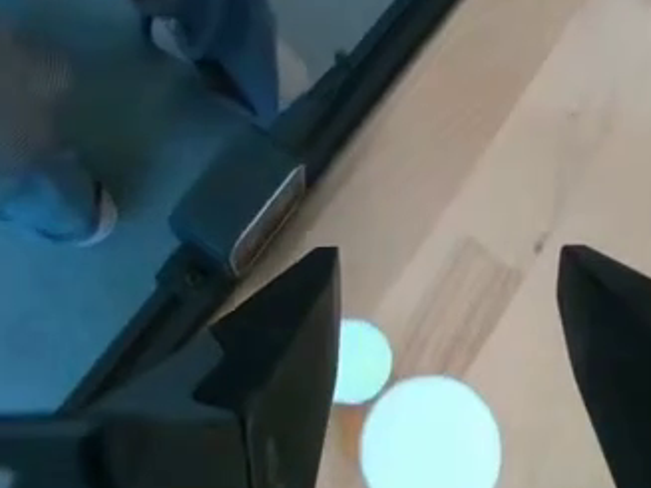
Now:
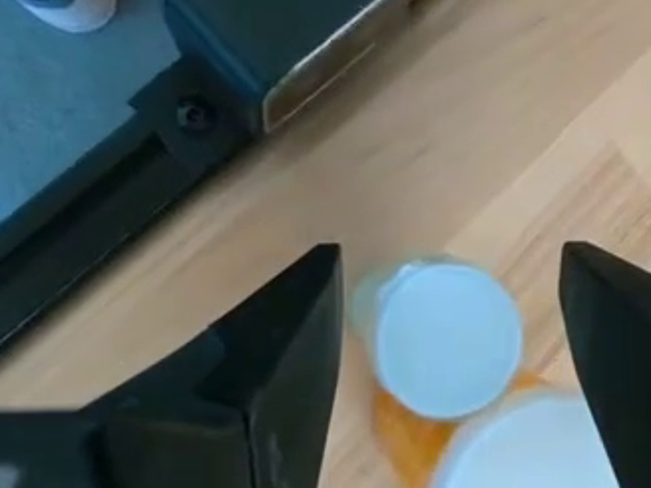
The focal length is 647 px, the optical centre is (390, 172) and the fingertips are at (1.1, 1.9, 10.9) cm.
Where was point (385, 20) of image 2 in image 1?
[292, 196]
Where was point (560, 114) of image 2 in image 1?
[425, 222]
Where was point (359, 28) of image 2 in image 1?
[273, 206]
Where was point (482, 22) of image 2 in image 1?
[360, 177]
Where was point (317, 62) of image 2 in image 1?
[255, 229]
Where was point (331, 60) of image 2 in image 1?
[265, 226]
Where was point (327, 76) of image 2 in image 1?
[267, 235]
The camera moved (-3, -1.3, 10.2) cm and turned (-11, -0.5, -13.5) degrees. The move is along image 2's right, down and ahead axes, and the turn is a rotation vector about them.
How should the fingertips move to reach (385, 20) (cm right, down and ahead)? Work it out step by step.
Same point in image 1: (292, 196)
Lens distortion: small
Corrected for the turn = (292, 196) rotated by (11, 0.5, 13.5) degrees = (308, 49)
Disparity in x = 308 − 385 = -77 px
Pixels from centre = 308 − 390 = -82 px
Depth = (focal length × move right − pixels from centre × move ahead) ÷ disparity = (647 × (-3) − (-82) × 10.2) ÷ (-77) = (-1941 − (-836.4)) ÷ (-77) = -1104.6 ÷ (-77) = 14.3 cm
Right of the camera = (x − centre x) × depth ÷ focal length = (385 − 390) × 14.3 ÷ 647 = -0.1 cm
Down from the camera = (y − centre y) × depth ÷ focal length = (20 − 172) × 14.3 ÷ 647 = -3.4 cm
Offset = (right, down, depth) − fingertips = (-0.1, -3.4, 14.3) − (1.1, 1.9, 10.9) = (-1.2, -5.3, 3.4) cm
Between the fingers? no
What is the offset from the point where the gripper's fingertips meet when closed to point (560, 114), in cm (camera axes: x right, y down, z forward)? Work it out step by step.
Same point in image 1: (425, 222)
Lens distortion: small
Corrected for the turn = (425, 222) rotated by (11, 0.5, 13.5) degrees = (433, 106)
Disparity in x = 433 − 560 = -127 px
Pixels from centre = 433 − 390 = 43 px
Depth = (focal length × move right − pixels from centre × move ahead) ÷ disparity = (647 × (-3) − 43 × 10.2) ÷ (-127) = (-1941 − 438.6) ÷ (-127) = -2379.6 ÷ (-127) = 18.7 cm
Right of the camera = (x − centre x) × depth ÷ focal length = (560 − 390) × 18.7 ÷ 647 = 4.9 cm
Down from the camera = (y − centre y) × depth ÷ focal length = (114 − 172) × 18.7 ÷ 647 = -1.7 cm
Offset = (right, down, depth) − fingertips = (4.9, -1.7, 18.7) − (1.1, 1.9, 10.9) = (3.8, -3.6, 7.8) cm
Between the fingers? no
